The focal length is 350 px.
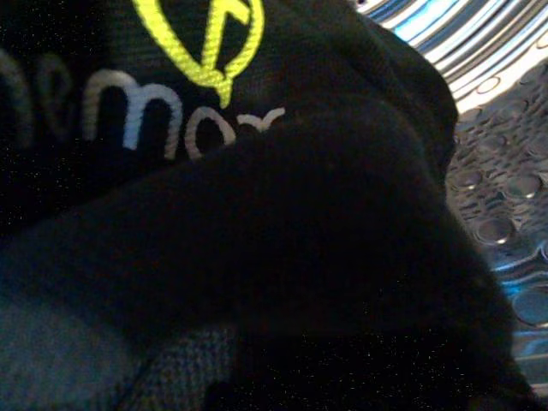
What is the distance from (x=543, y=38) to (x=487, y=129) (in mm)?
101

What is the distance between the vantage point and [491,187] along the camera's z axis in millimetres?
346

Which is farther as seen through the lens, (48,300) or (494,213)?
(494,213)

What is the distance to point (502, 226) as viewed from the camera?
0.335 metres

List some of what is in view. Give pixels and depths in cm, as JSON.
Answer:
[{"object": "drum", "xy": [497, 171], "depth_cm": 34.5}]

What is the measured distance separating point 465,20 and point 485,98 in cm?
9.5

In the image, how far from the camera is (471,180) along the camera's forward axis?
358 millimetres

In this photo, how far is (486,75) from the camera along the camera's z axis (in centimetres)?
37.3

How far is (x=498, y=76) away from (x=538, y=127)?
0.235 ft

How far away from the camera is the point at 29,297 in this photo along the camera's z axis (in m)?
0.071

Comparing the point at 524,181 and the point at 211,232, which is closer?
the point at 211,232

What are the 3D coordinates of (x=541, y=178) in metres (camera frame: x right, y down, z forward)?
(0.253, -0.022, 0.323)

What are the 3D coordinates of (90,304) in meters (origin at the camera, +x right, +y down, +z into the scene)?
(-0.039, 0.022, 0.072)

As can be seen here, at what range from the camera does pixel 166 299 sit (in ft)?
0.241

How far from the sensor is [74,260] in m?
0.075

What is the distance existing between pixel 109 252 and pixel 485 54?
0.437m

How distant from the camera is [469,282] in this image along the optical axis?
77 millimetres
